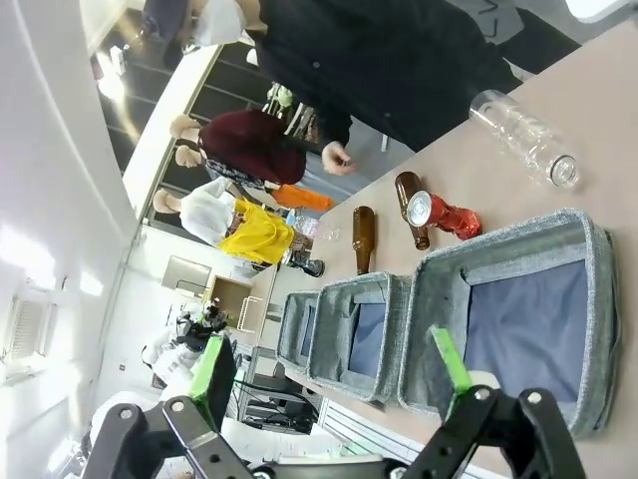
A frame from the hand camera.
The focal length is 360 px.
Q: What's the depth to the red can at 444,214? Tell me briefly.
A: It's 19.3 in away.
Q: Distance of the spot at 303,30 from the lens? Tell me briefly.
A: Approximately 26.2 in.
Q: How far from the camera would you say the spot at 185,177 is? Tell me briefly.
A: 207.7 in, roughly.
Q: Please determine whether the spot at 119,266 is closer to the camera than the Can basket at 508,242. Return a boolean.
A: false
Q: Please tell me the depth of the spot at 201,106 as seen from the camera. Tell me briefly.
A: 195.3 in or so.
